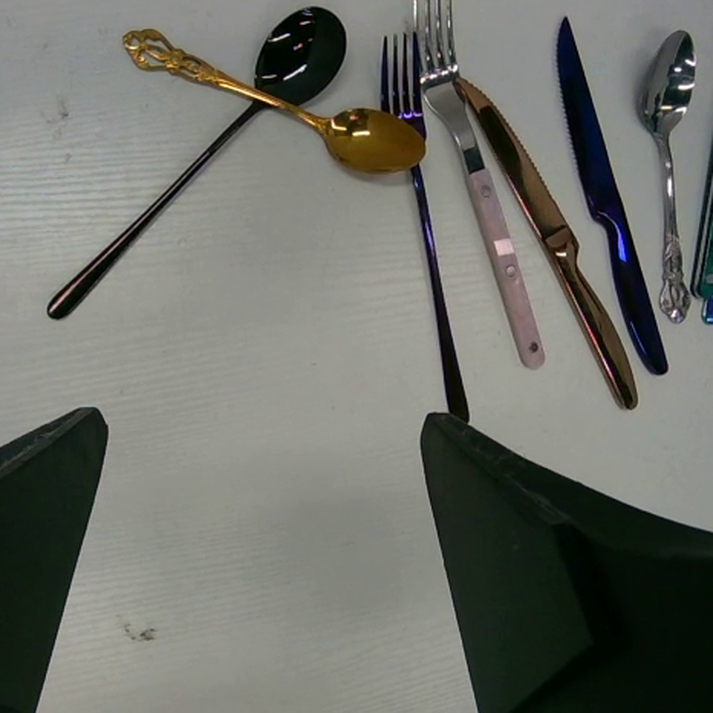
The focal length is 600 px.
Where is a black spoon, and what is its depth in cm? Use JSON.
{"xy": [302, 54], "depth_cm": 29.8}
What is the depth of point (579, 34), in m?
0.341
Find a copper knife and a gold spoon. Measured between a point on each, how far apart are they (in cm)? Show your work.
Copper knife: at (560, 245), depth ≈ 34.0 cm
Gold spoon: at (367, 139), depth ≈ 30.7 cm
Offset across the image ≈ 12.5 cm
Depth offset = 34.0 − 30.7 = 3.3 cm
Total distance = √(offset across the image² + depth offset²) = √(12.5² + 3.3²) = 12.9 cm
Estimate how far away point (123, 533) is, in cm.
31.1
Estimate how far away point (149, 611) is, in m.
0.315
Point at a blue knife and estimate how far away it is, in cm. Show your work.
Position in the image: (599, 181)
Opposite edges: (557, 40), (654, 372)
Apparent size = √((654 − 557)² + (372 − 40)²) = 346 px
Real size ≈ 20.2 cm
Distance from the camera = focal length × real size ÷ apparent size = 600 × 20.2 ÷ 346 = 35.0 cm
